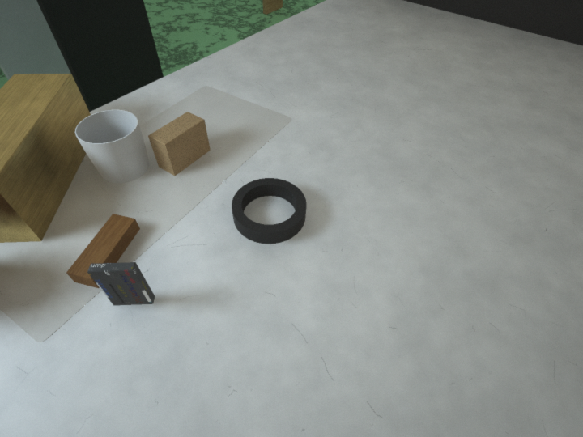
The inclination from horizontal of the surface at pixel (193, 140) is 90 deg.
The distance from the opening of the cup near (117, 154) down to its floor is 7.1 centimeters.
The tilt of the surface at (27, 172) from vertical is 0 deg.
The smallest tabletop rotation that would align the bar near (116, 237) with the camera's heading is 12 deg.
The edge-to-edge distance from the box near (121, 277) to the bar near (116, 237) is 2.7 centimeters.
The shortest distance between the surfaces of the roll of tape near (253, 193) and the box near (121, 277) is 13.2 centimeters.
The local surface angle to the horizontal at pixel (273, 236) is 89 deg.
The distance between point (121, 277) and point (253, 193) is 21.2 centimeters.
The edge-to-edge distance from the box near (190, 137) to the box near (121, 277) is 20.7 centimeters.
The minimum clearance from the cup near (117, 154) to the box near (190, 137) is 1.1 centimeters.
